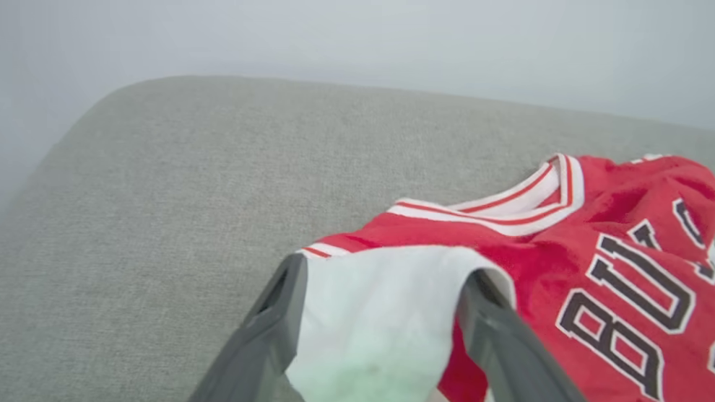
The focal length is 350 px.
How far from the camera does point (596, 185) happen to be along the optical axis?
254 mm

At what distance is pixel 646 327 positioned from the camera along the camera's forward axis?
173 millimetres

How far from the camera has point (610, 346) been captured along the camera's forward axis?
17.7 cm

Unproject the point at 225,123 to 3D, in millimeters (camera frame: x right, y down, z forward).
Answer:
(-120, -71, 343)

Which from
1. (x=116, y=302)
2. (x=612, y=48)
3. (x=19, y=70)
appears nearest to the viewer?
(x=116, y=302)

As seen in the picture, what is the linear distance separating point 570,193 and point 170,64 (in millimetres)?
578

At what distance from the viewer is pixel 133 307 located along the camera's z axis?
215 mm

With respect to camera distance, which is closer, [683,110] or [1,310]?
[1,310]

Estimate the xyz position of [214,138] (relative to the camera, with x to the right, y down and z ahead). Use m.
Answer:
(-0.124, -0.054, 0.326)

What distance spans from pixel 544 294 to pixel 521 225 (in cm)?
5.0

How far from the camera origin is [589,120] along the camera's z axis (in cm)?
37.3

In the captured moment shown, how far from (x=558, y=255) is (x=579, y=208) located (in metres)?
0.064

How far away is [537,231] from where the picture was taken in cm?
22.0

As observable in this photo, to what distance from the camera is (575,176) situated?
0.262m

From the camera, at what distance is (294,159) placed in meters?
0.303

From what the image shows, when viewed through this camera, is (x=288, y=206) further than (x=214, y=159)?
No

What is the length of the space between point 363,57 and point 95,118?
33.8cm

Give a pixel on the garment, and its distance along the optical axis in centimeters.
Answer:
[614,304], 17.8 centimeters
